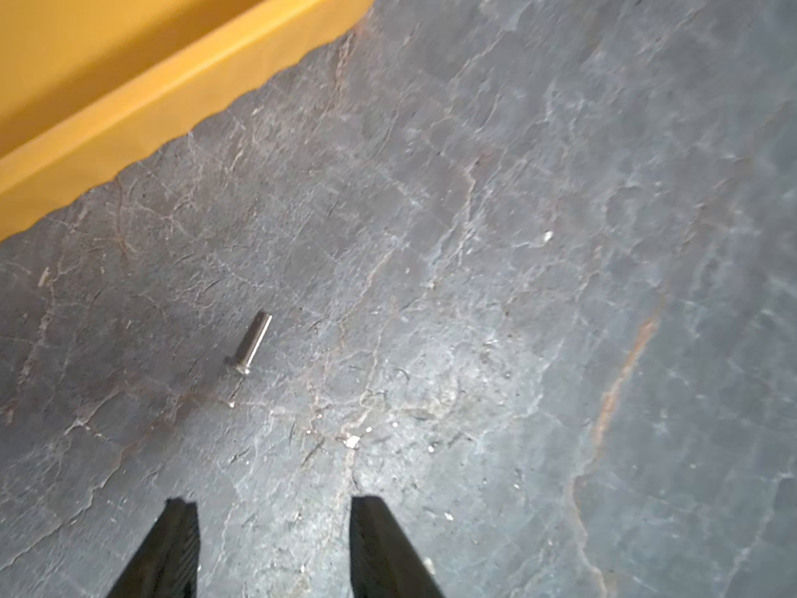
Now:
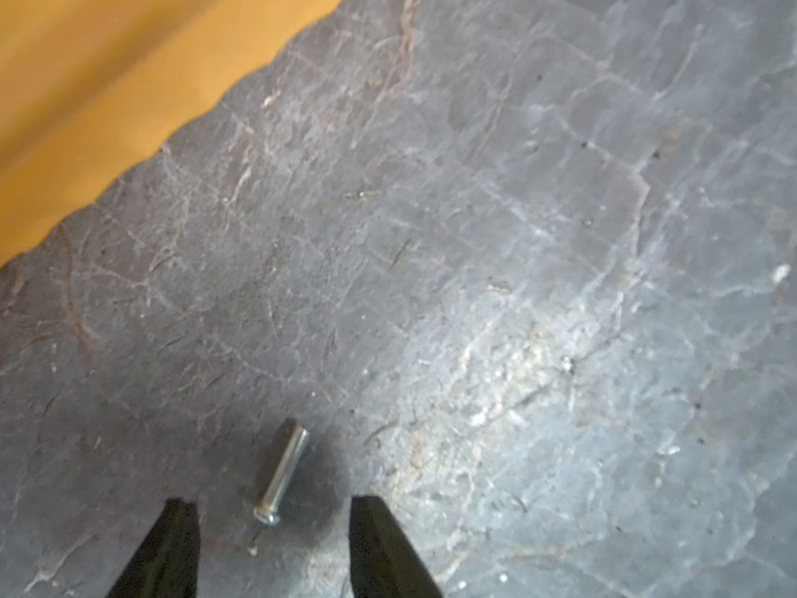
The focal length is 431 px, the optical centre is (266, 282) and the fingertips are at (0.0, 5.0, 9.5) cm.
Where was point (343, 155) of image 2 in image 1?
[299, 147]
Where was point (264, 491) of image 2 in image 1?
[240, 361]
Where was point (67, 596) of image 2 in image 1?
[96, 437]
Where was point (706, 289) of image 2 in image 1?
[508, 242]
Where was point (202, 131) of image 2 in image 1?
[214, 125]
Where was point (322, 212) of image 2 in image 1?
[286, 180]
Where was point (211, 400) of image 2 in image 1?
[209, 297]
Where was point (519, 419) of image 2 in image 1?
[403, 318]
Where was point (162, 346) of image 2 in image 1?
[179, 259]
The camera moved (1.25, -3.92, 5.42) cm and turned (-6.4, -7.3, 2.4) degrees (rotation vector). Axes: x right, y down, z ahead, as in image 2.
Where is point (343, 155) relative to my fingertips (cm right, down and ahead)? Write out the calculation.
Match in image 1: (299, 147)
Lens distortion: small, but non-square pixels can throw off triangulation
Estimated depth ≈ 10.0 cm
Right of the camera = (x − centre x) × depth ÷ focal length = (343 − 266) × 10.0 ÷ 431 = 1.8 cm
Down from the camera = (y − centre y) × depth ÷ focal length = (155 − 282) × 10.0 ÷ 431 = -2.9 cm
From the fingertips = (right, down, depth) − fingertips = (1.8, -2.9, 10.0) − (0.0, 5.0, 9.5) = (1.8, -7.9, 0.5) cm
Between the fingers? no
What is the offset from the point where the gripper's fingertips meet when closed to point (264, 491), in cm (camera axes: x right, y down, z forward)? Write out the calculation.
Match in image 1: (240, 361)
Lens distortion: small
With the camera's turn undone = (240, 361) rotated by (6.4, 7.3, -2.4) degrees = (297, 312)
Disparity in y = 312 − 491 = -179 px
Pixels from centre = 312 − 282 = 30 px
Depth = (focal length × move down − pixels from centre × move ahead) ÷ disparity = (431 × (-3.92) − 30 × 5.42) ÷ (-179) = (-1689.52 − 162.6) ÷ (-179) = -1852.12 ÷ (-179) = 10.3 cm
Right of the camera ≈ -0.1 cm
Down from the camera ≈ 4.7 cm
From the fingertips = (right, down, depth) − fingertips = (-0.1, 4.7, 10.3) − (0.0, 5.0, 9.5) = (-0.1, -0.3, 0.8) cm
Between the fingers? maybe
